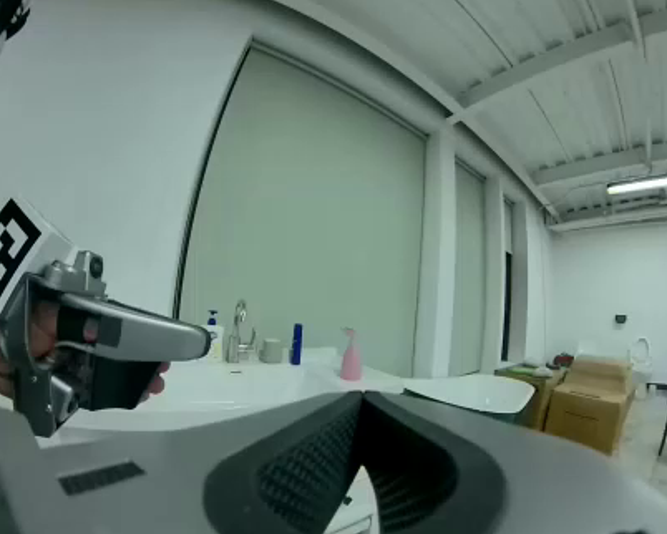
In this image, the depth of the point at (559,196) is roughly 2.87 m.
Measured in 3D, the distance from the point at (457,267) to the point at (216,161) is 1.99 m.
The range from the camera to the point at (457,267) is 2.06 m.
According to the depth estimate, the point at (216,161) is 1.17 m from the camera.
